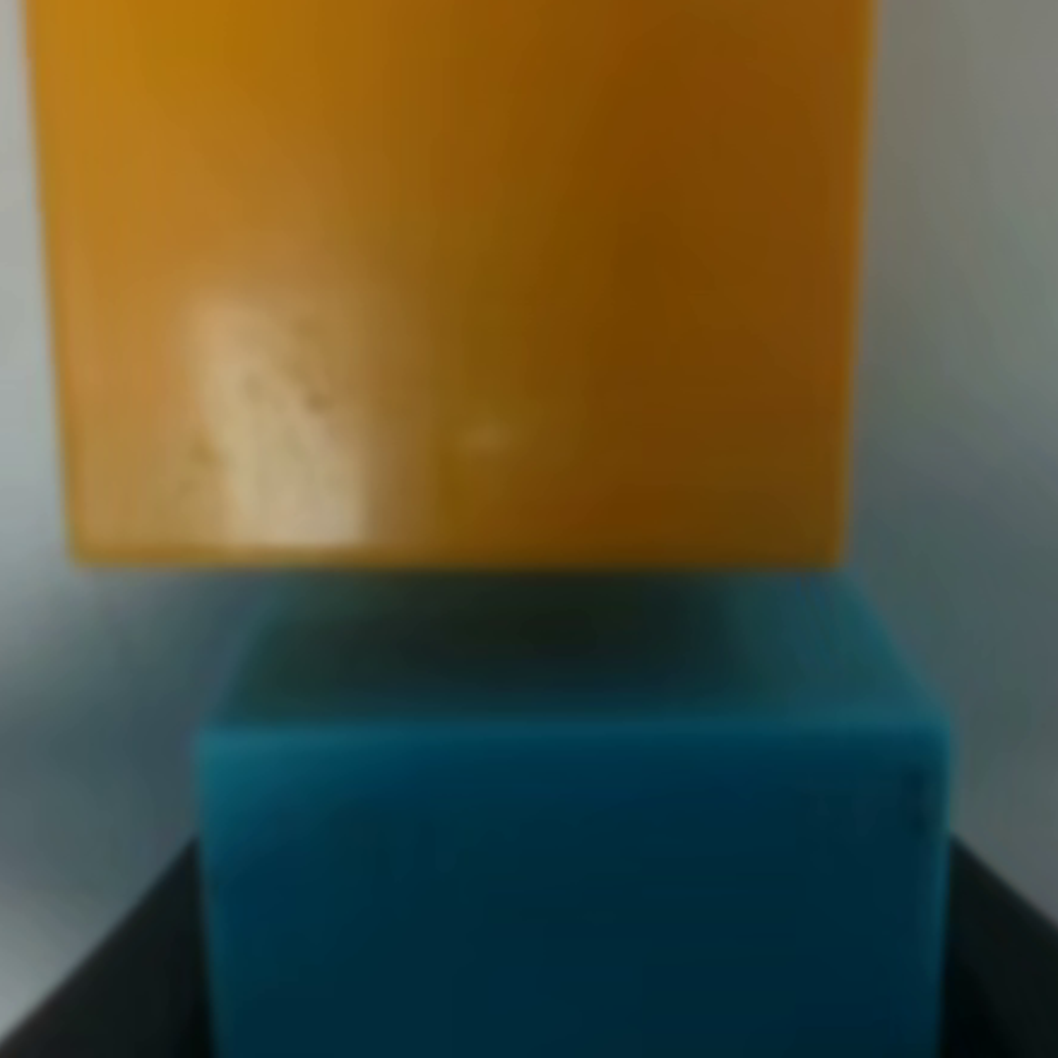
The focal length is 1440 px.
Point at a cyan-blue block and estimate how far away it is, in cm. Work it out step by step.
Location: (575, 845)
Opposite edges: (198, 815), (946, 815)
Size in pixels = 946 - 198 = 748 px
Actual size ≈ 4.2 cm
Distance from the camera = focal length × actual size / size in pixels = 1440 × 4.2 / 748 = 8.1 cm
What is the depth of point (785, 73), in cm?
7.0
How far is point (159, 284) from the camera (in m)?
0.074
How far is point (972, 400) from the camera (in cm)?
11.4
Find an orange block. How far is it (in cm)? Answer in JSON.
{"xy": [453, 227], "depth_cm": 7.3}
